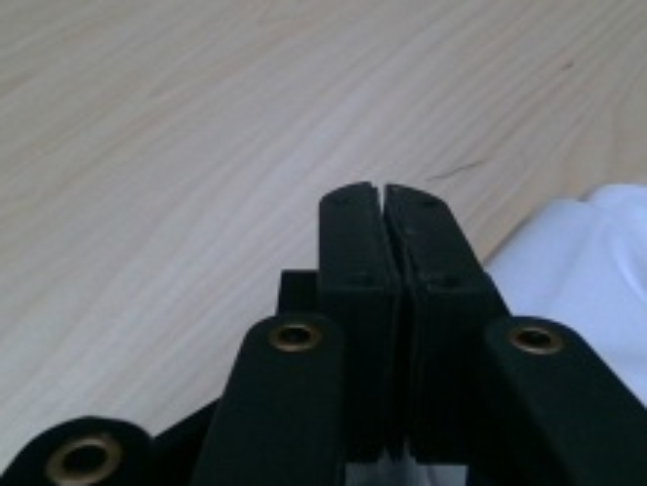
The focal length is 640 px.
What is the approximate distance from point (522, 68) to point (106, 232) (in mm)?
221

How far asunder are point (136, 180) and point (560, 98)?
0.694ft

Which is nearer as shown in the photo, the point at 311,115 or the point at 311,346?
the point at 311,346

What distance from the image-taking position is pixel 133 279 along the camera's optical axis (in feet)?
0.89

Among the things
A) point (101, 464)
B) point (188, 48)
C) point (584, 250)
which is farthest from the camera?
point (188, 48)

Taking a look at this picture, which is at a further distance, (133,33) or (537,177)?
(133,33)

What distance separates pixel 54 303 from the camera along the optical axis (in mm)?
265

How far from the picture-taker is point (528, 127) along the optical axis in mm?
306

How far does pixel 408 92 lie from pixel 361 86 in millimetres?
24

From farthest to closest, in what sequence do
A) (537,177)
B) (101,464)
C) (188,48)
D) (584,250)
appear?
(188,48), (537,177), (584,250), (101,464)

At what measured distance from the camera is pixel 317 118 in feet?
1.01

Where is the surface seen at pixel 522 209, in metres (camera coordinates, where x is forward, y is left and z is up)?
(0.285, -0.090, 0.015)

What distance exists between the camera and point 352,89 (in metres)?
0.32

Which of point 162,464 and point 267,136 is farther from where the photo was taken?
point 267,136

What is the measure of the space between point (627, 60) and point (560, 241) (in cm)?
13.3

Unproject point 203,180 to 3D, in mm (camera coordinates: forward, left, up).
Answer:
(292, 55, 29)

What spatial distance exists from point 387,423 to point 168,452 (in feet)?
0.10

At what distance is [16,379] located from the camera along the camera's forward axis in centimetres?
25.1

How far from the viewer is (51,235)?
0.28 metres

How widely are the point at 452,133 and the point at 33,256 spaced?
7.84 inches

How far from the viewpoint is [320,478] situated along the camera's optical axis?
56mm

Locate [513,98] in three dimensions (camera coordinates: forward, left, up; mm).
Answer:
(314, -96, 73)

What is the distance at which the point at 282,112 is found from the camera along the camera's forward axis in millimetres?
310
